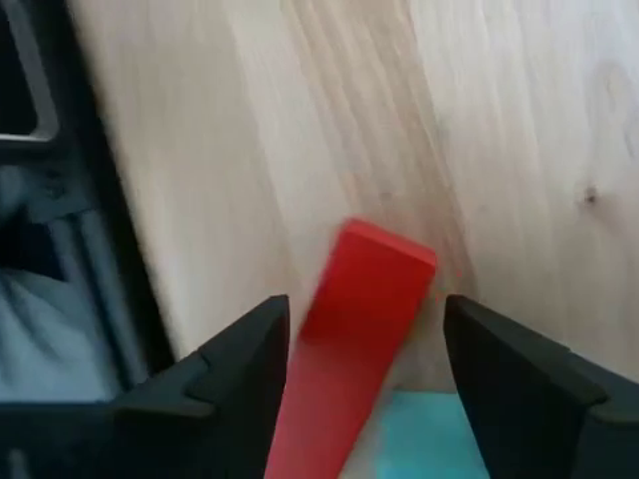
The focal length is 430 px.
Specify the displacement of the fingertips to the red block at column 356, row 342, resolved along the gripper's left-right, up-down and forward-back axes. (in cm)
0.3 centimetres to the left, 0.5 centimetres down, 0.7 centimetres back.
